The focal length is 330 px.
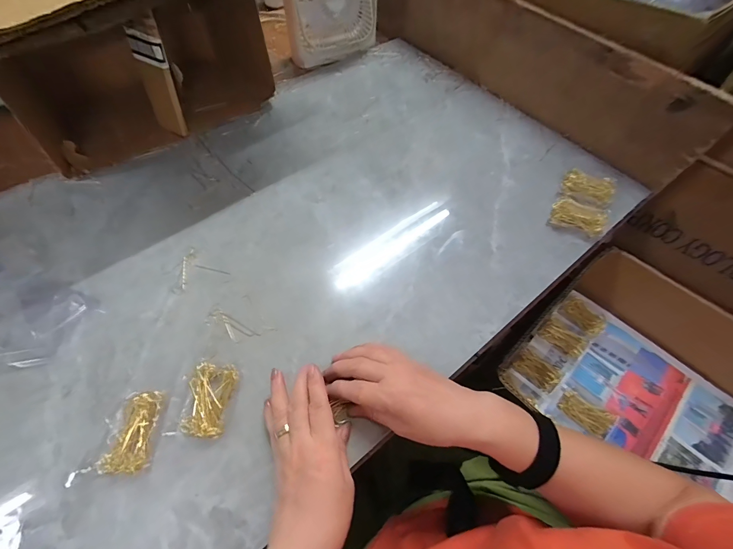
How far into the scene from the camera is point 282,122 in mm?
592

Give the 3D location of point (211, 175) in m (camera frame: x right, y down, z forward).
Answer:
(-0.242, -0.154, 0.516)

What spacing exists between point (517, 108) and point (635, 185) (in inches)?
10.53

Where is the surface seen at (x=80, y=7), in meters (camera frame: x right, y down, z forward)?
(-0.270, -0.253, 0.313)

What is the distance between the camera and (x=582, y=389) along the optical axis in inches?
22.10

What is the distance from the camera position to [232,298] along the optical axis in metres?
0.408

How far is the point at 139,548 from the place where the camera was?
287 millimetres

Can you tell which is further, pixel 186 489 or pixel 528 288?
pixel 528 288

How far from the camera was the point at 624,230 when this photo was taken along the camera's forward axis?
0.617 metres

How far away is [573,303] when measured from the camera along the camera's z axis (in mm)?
626

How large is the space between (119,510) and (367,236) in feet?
1.263

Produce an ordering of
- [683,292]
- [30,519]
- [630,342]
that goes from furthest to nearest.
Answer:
[630,342] → [683,292] → [30,519]

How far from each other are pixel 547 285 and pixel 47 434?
1.931 ft

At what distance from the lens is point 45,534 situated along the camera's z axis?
0.290 m

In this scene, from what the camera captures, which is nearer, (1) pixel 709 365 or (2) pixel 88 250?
(2) pixel 88 250

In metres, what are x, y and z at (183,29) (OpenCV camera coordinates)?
(-0.355, -0.475, 0.640)

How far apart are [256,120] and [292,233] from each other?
273 mm

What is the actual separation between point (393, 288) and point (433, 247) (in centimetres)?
8.8

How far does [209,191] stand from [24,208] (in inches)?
10.16

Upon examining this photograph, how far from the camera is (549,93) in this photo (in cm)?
59.9

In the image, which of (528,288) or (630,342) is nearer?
(528,288)

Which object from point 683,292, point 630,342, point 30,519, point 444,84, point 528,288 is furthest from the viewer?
point 444,84

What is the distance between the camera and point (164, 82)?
0.498 metres
